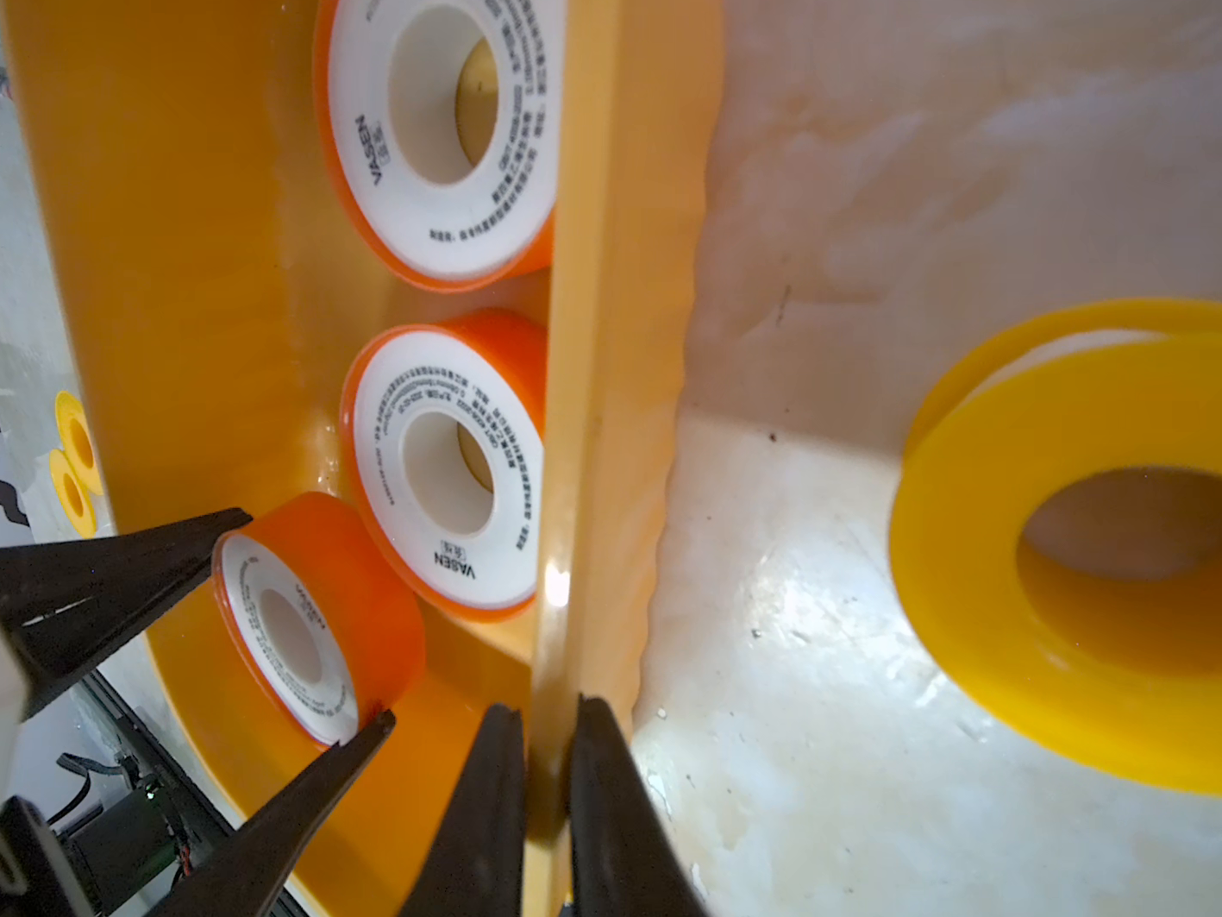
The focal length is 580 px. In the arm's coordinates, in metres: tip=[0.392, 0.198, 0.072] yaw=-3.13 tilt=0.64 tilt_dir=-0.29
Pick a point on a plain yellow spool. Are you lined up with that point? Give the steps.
Plain yellow spool: pixel (1212, 678)
Where the gripper would land if lowered vertically: (693, 574)
Offset right in the picture ≈ 0.076 m
Offset up in the picture ≈ 0.025 m (measured parallel to the ground, though from here the point appears below the landing spot)
Picture right, in the arm's axes = (cos(yaw), sin(yaw)) = (cos(-3.13), sin(-3.13)) = (-1.000, -0.012)
Picture up, in the arm's axes = (-sin(yaw), cos(yaw)) = (0.012, -1.000)
Move = offset right · picture right + offset up · picture up = 0.076 · (-1.000, -0.012) + 0.025 · (0.012, -1.000) = (-0.076, -0.026) m
New position = tip + move = (0.392, 0.198) + (-0.076, -0.026) = (0.316, 0.172) m
Length of the move = √((-0.076)² + (-0.026)²) = 0.080 m
Lined up (within 0.02 m)? 0.080 ≥ 0.02, so no
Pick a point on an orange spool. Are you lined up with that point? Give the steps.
Orange spool: pixel (320, 613)
Where the gripper would land if lowered vertically: (693, 574)
Offset right in the picture ≈ -0.080 m
Offset up in the picture ≈ -0.015 m
Picture right, in the arm's axes = (cos(yaw), sin(yaw)) = (cos(-3.13), sin(-3.13)) = (-1.000, -0.012)
Picture up, in the arm's axes = (-sin(yaw), cos(yaw)) = (0.012, -1.000)
Move = offset right · picture right + offset up · picture up = -0.080 · (-1.000, -0.012) + (-0.015) · (0.012, -1.000) = (0.080, 0.016) m
New position = tip + move = (0.392, 0.198) + (0.080, 0.016) = (0.472, 0.214) m
Length of the move = √(0.080² + 0.016²) = 0.082 m
Lined up (within 0.02 m)? 0.082 ≥ 0.02, so no
